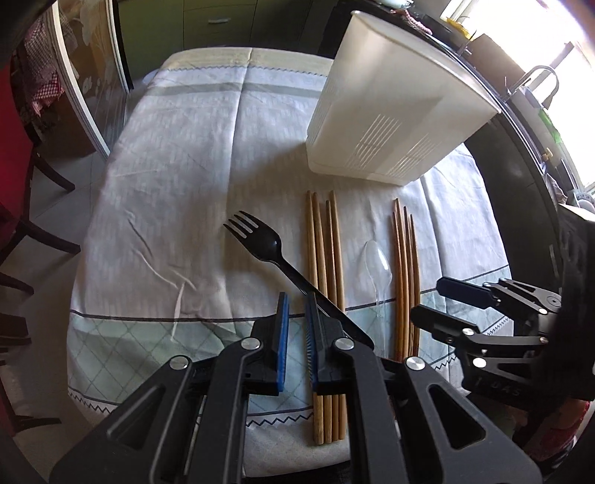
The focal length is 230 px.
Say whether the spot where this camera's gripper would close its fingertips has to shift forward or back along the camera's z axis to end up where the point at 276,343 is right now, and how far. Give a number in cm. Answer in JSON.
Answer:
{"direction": "back", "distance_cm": 4.9}

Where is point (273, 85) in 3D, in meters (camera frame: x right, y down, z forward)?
(-0.032, -0.222, 0.263)

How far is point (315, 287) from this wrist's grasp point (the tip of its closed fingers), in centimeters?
6.0

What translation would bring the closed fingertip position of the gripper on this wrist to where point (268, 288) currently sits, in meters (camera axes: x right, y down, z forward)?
(-0.022, 0.001, 0.052)

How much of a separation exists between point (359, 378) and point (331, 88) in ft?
0.61

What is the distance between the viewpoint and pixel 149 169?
18.7cm

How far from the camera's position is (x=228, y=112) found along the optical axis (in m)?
0.23

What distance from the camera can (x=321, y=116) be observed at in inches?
6.93

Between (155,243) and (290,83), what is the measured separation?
277mm

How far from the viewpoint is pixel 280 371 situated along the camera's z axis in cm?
7.0

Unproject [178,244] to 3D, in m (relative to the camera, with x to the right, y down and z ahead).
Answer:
(-0.098, 0.001, 0.175)

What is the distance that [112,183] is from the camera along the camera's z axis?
0.17 metres

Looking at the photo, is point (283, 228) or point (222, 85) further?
point (222, 85)

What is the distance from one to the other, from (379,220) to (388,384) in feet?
0.62

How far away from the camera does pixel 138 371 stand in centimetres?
13.2

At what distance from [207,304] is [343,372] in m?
0.13

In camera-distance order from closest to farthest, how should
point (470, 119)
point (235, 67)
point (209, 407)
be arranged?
point (209, 407), point (470, 119), point (235, 67)

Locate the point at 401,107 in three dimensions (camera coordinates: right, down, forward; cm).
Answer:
(7.8, -10.0, 13.3)

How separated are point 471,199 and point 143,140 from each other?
18.88 inches

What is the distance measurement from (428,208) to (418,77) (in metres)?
0.19

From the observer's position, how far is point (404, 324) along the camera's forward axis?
0.20m

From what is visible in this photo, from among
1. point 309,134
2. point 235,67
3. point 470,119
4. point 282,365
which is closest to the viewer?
point 282,365

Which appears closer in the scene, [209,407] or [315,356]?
[209,407]

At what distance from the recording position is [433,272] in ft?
0.75

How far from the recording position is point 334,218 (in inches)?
8.37

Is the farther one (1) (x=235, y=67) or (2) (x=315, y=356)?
(1) (x=235, y=67)

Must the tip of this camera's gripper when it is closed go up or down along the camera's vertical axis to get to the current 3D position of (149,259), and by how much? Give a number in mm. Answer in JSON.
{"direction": "up", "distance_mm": 22}
